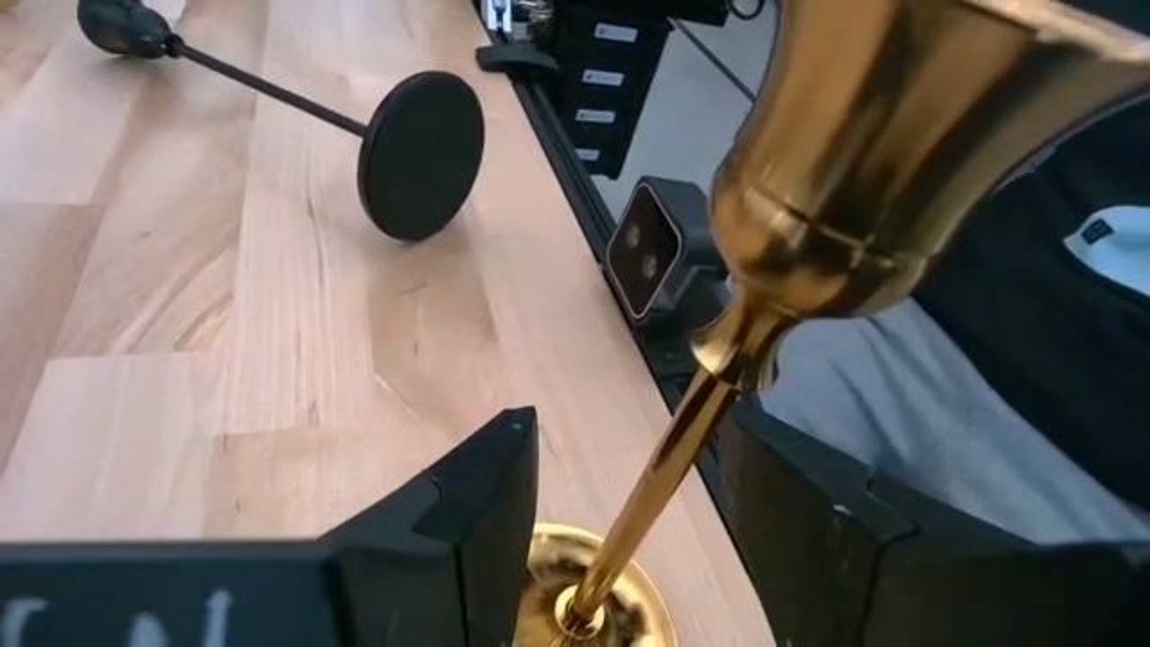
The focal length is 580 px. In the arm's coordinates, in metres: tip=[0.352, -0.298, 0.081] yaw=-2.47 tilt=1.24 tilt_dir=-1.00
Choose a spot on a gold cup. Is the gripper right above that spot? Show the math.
Gold cup: at (920, 92)
Spot straight below the gripper: (544, 601)
Offset right in the image ≈ 0.000 m
Offset up in the image ≈ -0.021 m (measured parallel to the ground, though from here the point appears above the landing spot)
Image right, in the arm's axes = (cos(yaw), sin(yaw)) = (cos(-2.47), sin(-2.47)) = (-0.783, -0.622)
Image up, in the arm's axes = (-sin(yaw), cos(yaw)) = (0.622, -0.783)
Move = offset right × image right + offset up × image up = 0.000 × (-0.783, -0.622) + (-0.021) × (0.622, -0.783) = (-0.013, 0.016) m
Goal = tip + move = (0.352, -0.298) + (-0.013, 0.016) = (0.339, -0.282) m
Distance to move = √((-0.013)² + 0.016²) = 0.021 m
Lined up (within 0.02 m)? 0.021 ≥ 0.02, so no
